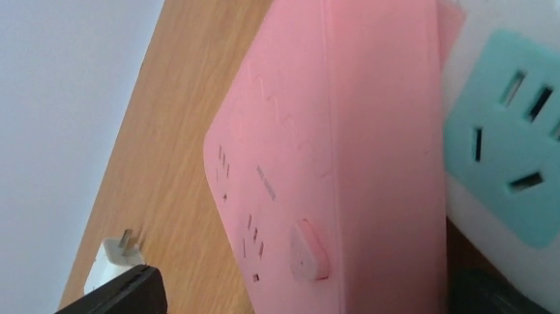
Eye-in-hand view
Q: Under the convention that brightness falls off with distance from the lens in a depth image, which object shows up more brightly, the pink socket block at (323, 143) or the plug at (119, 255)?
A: the pink socket block
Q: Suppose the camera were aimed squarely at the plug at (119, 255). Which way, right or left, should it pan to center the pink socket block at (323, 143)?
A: right
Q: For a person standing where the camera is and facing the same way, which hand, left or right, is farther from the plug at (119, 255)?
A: right
